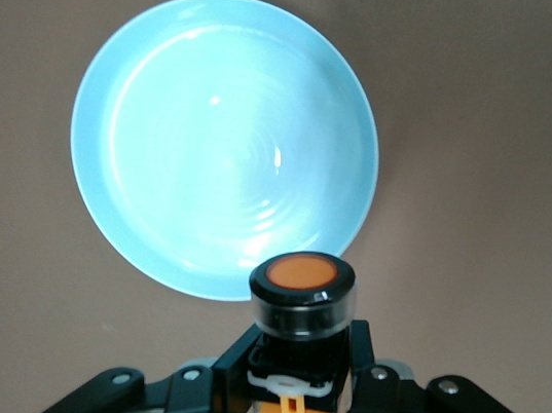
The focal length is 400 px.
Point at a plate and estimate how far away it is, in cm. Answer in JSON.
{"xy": [224, 134], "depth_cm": 25.2}
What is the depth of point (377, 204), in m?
0.269
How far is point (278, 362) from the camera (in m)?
0.123
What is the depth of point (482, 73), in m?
0.250
